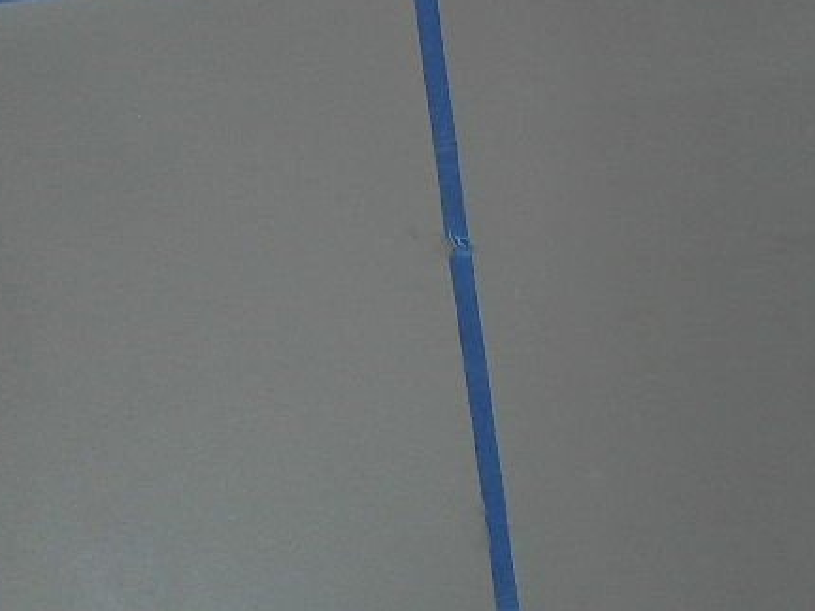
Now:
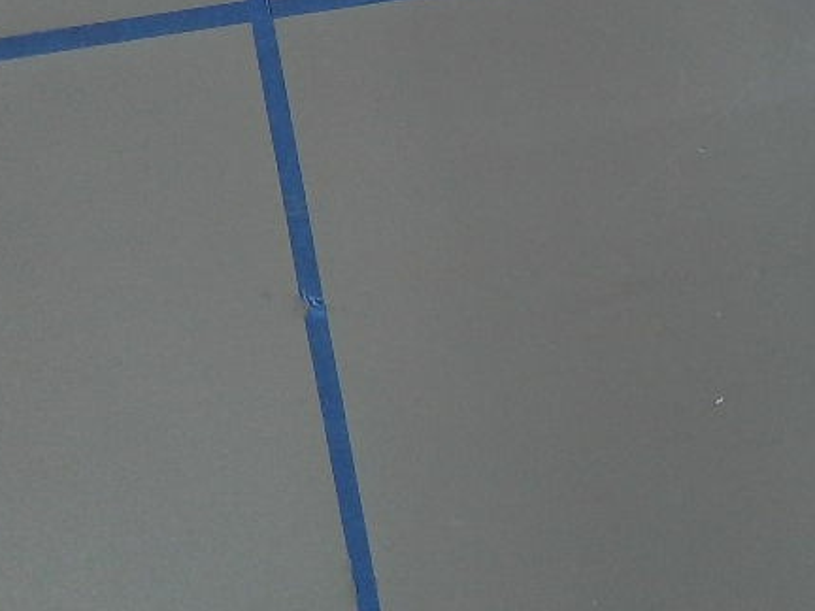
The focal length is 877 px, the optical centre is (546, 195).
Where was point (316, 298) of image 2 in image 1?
[461, 238]
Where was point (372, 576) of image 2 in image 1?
[505, 522]
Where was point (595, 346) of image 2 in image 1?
[746, 304]
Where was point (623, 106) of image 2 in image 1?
[791, 52]
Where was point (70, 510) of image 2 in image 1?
[213, 434]
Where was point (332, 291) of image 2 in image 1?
[478, 232]
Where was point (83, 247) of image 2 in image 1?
[234, 174]
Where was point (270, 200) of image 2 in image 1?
[419, 135]
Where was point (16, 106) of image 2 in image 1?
[171, 28]
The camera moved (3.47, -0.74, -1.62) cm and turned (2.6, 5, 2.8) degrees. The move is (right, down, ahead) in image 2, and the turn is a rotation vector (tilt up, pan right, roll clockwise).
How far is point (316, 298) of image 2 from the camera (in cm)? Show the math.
Match in image 1: (461, 238)
Lens distortion: small
Corrected for the turn = (461, 238) rotated by (-2.6, -5, -2.8) degrees = (386, 285)
Shift in x = 386 - 316 = 70 px
Pixels from centre = 386 - 546 = -160 px
Depth = (focal length * move right - pixels from centre * move ahead) / shift = (877 * 3.47 - (-160) * (-1.62)) / 70 = (3043.19 - 259.2) / 70 = 2783.99 / 70 = 39.8 cm
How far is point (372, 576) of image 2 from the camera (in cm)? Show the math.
Match in image 1: (505, 522)
Lens distortion: small
Corrected for the turn = (505, 522) rotated by (-2.6, -5, -2.8) degrees = (444, 574)
Shift in x = 444 - 372 = 72 px
Pixels from centre = 444 - 546 = -102 px
Depth = (focal length * move right - pixels from centre * move ahead) / shift = (877 * 3.47 - (-102) * (-1.62)) / 72 = (3043.19 - 165.24) / 72 = 2877.95 / 72 = 40.0 cm
